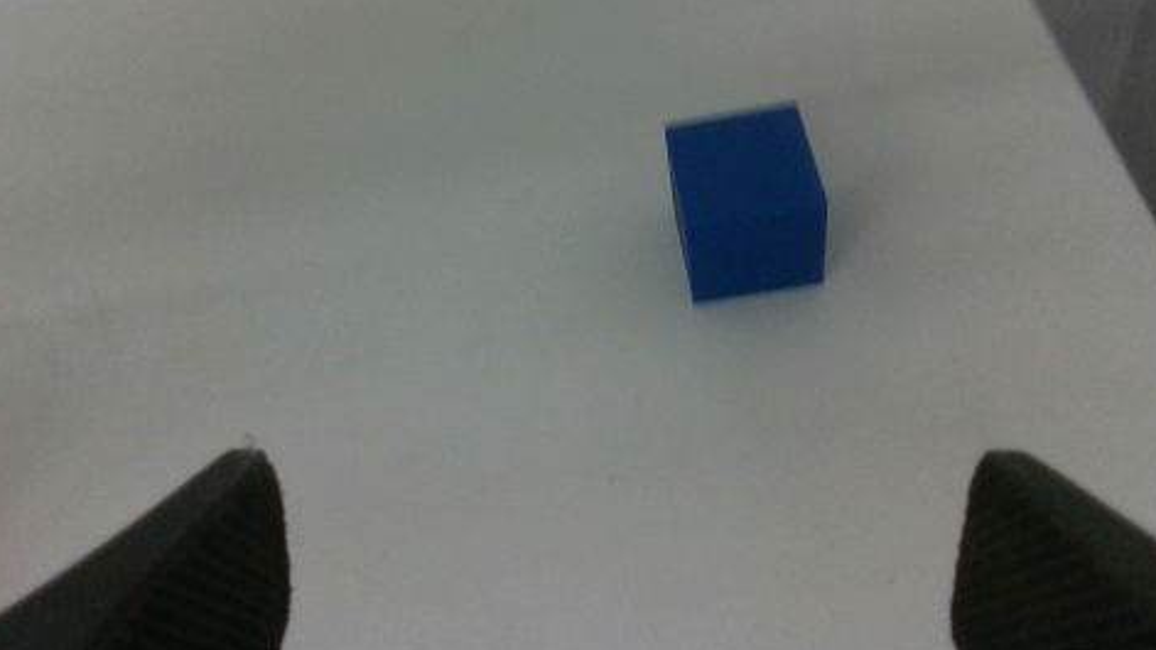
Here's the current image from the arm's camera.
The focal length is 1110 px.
the blue cube at [742, 165] camera range: 38.5cm
the blue cube at [742, 165] width (real): 5.0cm
